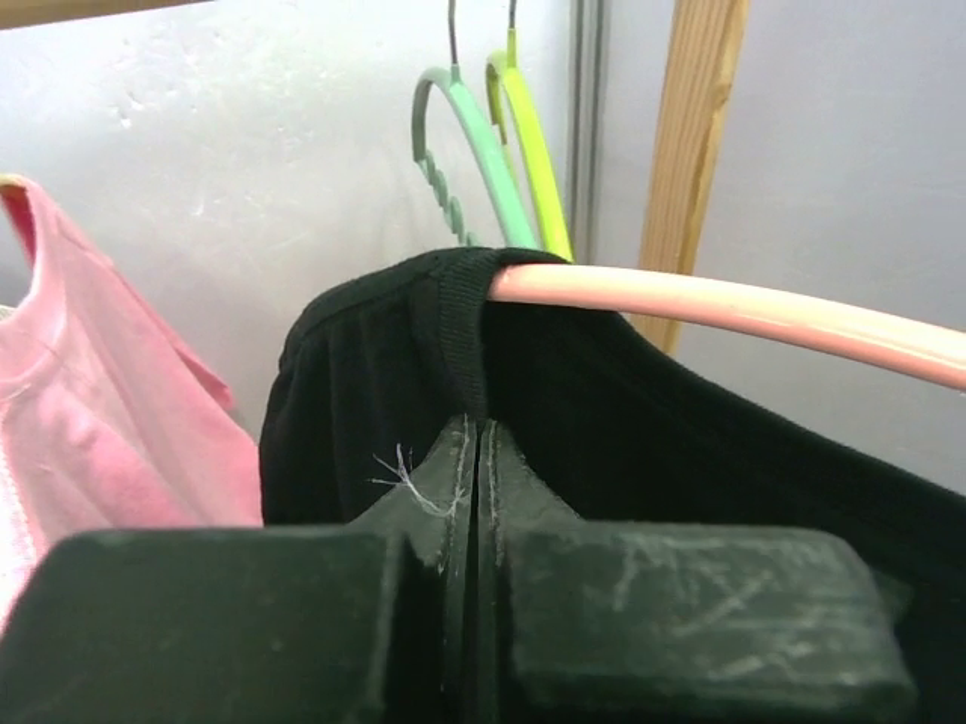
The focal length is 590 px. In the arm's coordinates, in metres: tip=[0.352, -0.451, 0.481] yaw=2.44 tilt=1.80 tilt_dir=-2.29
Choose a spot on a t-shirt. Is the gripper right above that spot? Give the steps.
T-shirt: pixel (400, 350)
Spot straight below the gripper: (474, 431)
Error right in the picture ~ -0.020 m
Error up in the picture ~ 0.020 m
Picture right, in the arm's axes = (cos(yaw), sin(yaw)) = (cos(2.44), sin(2.44)) = (-0.764, 0.645)
Picture up, in the arm's axes = (-sin(yaw), cos(yaw)) = (-0.645, -0.764)
Move = error right * picture right + error up * picture up = -0.020 * (-0.764, 0.645) + 0.020 * (-0.645, -0.764) = (0.002, -0.028) m
Goal = tip + move = (0.352, -0.451) + (0.002, -0.028) = (0.354, -0.479) m
Distance to move = sqrt(0.002**2 + (-0.028)**2) = 0.028 m
Lined up (within 0.02 m)? 0.028 >= 0.02, so no
